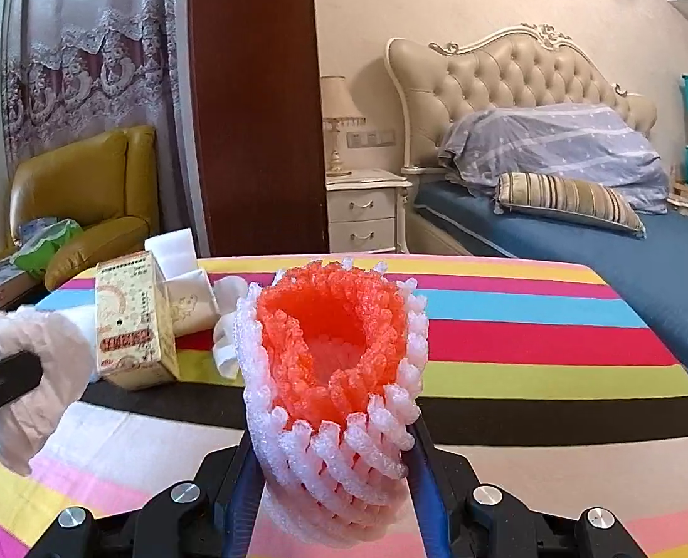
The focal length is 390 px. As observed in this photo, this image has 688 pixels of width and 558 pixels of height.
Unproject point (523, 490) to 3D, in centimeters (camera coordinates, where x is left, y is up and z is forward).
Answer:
(-9.6, -10.8, 16.6)

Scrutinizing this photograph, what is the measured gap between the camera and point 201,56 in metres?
0.663

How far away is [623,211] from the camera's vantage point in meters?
1.031

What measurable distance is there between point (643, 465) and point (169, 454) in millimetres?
295

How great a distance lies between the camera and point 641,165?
4.650ft

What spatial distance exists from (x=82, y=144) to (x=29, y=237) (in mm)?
503

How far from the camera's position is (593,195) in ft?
3.532

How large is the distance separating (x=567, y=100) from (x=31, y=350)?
2484 millimetres

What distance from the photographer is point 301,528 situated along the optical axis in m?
0.098

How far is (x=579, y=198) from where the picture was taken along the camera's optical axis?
1.087 metres

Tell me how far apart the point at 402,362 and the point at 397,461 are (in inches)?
1.00

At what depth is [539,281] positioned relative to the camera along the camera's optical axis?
1.333 ft

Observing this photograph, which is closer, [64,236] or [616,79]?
[64,236]

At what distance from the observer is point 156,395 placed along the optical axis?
0.832 feet

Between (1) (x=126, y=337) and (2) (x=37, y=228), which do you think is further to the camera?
(2) (x=37, y=228)

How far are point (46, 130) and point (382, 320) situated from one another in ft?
7.400

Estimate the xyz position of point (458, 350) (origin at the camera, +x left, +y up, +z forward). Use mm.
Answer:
(-90, -55, 292)

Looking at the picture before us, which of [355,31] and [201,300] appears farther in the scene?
[355,31]

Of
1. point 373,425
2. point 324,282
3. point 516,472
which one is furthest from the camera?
point 516,472

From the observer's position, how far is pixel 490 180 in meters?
1.457

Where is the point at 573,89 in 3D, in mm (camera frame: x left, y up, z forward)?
(-1349, 1175, 1802)

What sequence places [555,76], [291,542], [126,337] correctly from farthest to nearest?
[555,76], [126,337], [291,542]

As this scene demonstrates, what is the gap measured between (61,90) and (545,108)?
7.914 feet
